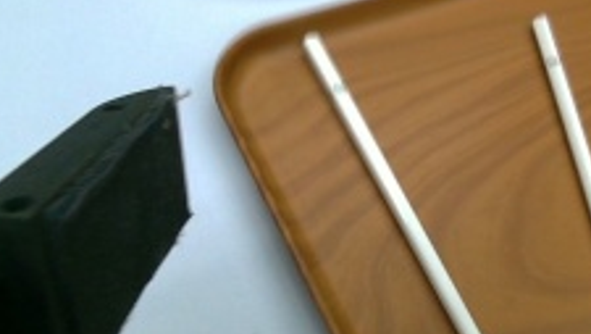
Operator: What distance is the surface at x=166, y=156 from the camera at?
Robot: 9.3 cm
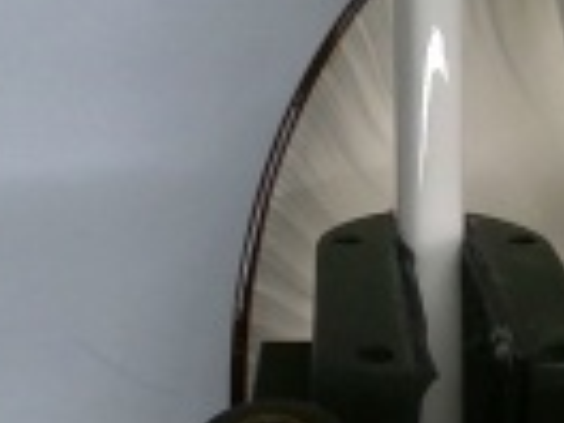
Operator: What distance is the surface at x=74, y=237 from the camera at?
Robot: 14.1 cm
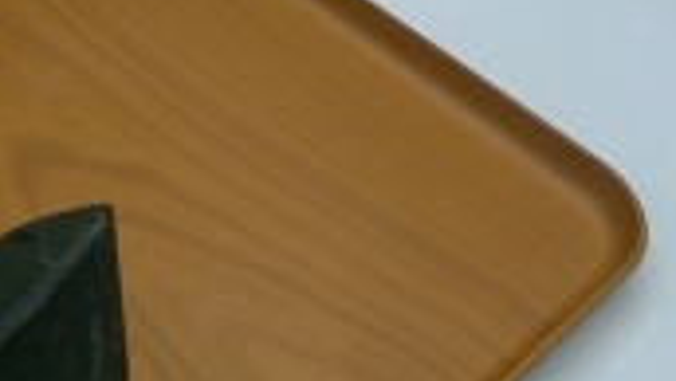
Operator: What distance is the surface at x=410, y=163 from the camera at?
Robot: 28.8 cm
